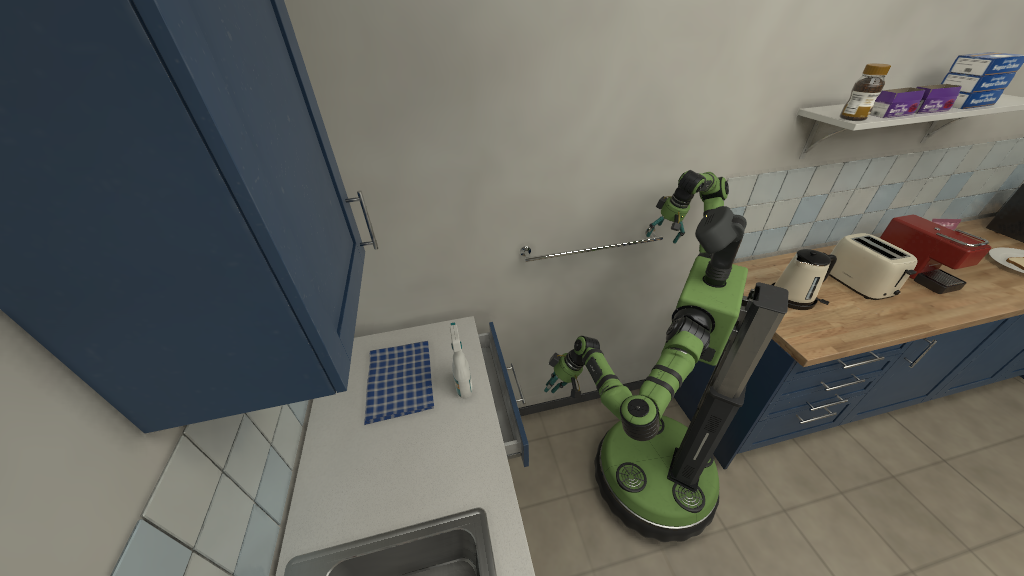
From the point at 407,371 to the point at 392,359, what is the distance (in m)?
0.095

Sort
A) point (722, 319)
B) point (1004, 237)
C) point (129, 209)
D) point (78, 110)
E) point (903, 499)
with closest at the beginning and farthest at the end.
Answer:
point (78, 110)
point (129, 209)
point (722, 319)
point (903, 499)
point (1004, 237)

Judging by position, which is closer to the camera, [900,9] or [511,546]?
[511,546]

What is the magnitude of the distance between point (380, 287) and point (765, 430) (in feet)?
6.294

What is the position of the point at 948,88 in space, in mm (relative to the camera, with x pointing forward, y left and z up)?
(1315, -1534, 701)

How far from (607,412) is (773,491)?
87.7 centimetres

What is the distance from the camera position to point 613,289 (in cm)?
182.7

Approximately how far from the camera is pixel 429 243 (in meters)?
1.443

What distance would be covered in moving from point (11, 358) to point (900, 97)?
2255 millimetres

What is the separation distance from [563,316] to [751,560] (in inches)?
53.41

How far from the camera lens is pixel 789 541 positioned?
1.717 meters

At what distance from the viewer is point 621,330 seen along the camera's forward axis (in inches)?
79.81

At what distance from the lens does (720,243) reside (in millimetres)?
1025

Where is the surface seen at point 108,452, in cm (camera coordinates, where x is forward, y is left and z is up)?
(57.0, 61.5, -25.1)

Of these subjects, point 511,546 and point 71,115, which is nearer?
point 71,115

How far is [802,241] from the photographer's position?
193.1 centimetres

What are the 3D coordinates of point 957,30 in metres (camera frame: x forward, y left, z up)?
(1.431, -1.704, 0.985)

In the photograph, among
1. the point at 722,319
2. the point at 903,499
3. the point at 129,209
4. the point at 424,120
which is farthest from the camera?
the point at 903,499

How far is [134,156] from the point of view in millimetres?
403

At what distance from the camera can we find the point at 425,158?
1.251 m

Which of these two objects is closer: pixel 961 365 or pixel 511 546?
pixel 511 546

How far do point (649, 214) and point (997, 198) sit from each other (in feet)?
7.217

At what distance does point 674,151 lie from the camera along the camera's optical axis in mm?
1455
